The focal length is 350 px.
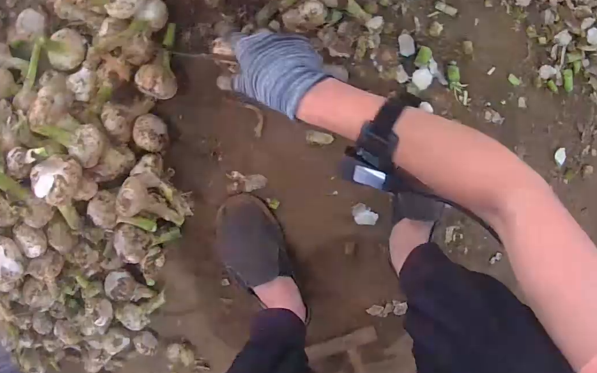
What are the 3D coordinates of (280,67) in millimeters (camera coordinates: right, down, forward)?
(-17, -119, 340)

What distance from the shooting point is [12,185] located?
32.3cm

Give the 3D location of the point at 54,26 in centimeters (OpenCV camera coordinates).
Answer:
(-36.8, -23.7, 39.9)

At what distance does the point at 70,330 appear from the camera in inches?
20.04

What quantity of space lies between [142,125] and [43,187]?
159mm

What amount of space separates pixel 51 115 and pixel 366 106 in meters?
0.38

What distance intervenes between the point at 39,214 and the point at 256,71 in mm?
328

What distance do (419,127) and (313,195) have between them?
0.26 metres

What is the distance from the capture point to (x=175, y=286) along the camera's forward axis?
0.59 m

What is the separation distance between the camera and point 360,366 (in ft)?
1.95

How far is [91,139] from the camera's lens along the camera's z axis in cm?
38.5

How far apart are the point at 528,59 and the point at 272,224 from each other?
0.50 meters

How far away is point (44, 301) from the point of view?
0.46 metres

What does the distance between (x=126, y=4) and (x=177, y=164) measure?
0.25 m

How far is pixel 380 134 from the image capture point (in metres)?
0.30

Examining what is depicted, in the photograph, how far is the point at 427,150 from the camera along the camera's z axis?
0.966 ft

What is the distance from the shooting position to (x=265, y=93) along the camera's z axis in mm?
353

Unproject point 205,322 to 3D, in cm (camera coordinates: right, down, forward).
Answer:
(-16.8, 25.8, 61.4)
